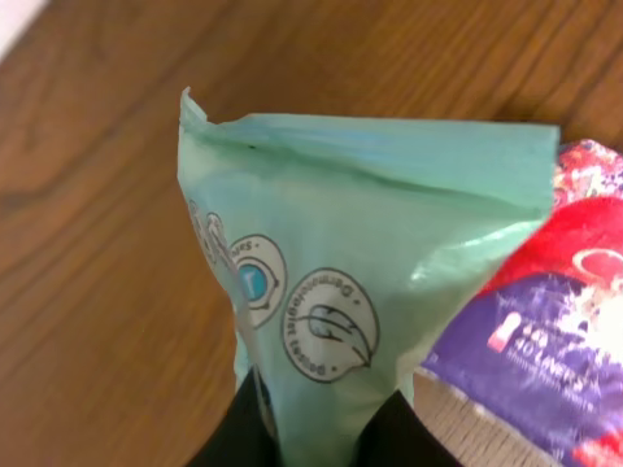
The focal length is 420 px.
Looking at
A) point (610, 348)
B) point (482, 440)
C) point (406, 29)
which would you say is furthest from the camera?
point (406, 29)

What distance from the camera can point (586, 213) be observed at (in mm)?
171

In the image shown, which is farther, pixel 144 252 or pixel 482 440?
pixel 144 252

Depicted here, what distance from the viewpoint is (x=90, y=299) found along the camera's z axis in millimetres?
262

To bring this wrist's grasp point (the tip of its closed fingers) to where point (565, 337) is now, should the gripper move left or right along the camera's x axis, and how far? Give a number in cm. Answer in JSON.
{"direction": "right", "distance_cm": 10.1}

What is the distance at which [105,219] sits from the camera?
0.266 meters

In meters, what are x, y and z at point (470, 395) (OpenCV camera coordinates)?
(0.067, 0.068, 0.178)

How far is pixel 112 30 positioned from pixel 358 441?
30.3 cm

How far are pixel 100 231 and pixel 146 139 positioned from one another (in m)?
0.065

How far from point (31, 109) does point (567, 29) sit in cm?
33.7

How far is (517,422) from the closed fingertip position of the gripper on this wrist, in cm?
12.4

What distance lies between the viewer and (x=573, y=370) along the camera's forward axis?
16.5 cm

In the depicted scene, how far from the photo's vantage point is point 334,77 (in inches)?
10.06

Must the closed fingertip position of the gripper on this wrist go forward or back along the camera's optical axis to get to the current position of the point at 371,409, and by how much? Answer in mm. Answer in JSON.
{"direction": "back", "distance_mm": 28}

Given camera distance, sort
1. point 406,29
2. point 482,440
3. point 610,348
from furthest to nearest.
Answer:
point 406,29 > point 482,440 > point 610,348

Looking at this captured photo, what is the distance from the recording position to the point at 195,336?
0.252m

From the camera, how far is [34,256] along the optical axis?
26.9 centimetres

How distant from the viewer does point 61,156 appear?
10.76 inches

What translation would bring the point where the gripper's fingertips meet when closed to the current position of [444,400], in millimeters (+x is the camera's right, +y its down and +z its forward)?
(74, 56, 134)

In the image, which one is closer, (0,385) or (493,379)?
(493,379)

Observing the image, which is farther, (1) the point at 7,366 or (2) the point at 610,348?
(1) the point at 7,366

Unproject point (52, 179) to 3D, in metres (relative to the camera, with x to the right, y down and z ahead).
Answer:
(-0.170, -0.035, 0.273)

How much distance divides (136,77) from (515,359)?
269mm

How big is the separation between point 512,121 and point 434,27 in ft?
0.237

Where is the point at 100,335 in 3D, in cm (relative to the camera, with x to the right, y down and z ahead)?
(-13.1, 6.3, 25.9)

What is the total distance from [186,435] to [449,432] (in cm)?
15.0

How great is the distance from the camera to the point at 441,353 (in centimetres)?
18.0
